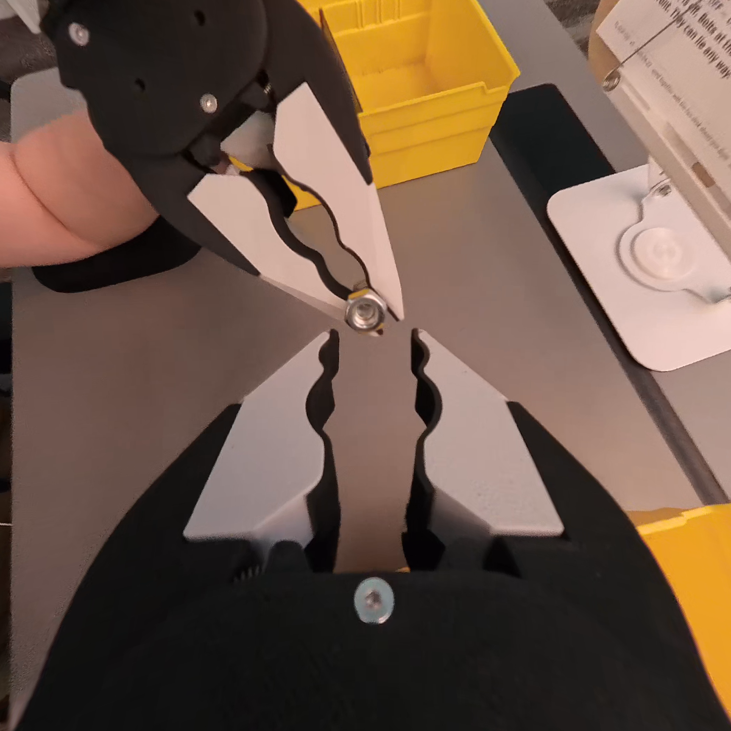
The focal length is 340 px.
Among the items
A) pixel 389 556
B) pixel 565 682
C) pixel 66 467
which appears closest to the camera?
pixel 565 682

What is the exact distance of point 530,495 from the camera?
6.8 centimetres

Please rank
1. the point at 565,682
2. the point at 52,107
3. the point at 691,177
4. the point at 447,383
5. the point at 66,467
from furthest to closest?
the point at 52,107
the point at 66,467
the point at 691,177
the point at 447,383
the point at 565,682

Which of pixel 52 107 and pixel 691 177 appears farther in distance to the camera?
pixel 52 107

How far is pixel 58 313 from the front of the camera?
379mm

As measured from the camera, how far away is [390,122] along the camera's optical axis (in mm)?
319

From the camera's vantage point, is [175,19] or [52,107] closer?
[175,19]

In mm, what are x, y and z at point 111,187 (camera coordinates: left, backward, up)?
(201, -281, 142)

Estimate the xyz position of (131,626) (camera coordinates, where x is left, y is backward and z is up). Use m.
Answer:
(0.034, -0.053, -0.039)

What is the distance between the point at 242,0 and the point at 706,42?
0.938ft

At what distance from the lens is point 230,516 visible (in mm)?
67

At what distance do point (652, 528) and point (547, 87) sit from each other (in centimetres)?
52.4

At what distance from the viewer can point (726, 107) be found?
202mm

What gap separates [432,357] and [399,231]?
1.016 feet

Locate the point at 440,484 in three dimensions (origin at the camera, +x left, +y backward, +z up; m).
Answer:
(-0.016, -0.071, -0.025)

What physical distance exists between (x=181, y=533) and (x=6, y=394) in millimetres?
509

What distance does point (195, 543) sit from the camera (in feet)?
0.208

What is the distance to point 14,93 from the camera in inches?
19.10

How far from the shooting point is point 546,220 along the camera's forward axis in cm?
37.7

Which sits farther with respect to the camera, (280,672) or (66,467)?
(66,467)

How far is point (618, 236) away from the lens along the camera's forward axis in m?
0.360

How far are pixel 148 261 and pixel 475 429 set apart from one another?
0.411 metres

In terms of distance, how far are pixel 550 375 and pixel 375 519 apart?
0.214 m
